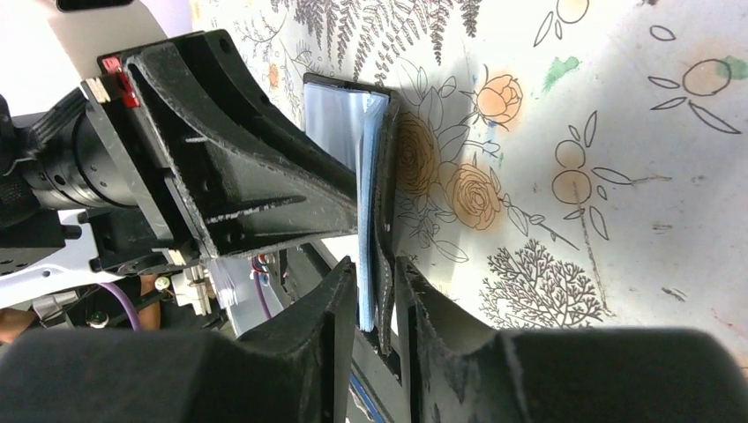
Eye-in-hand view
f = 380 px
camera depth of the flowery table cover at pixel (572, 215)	4.7 inches
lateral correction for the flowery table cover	2.4 inches to the right
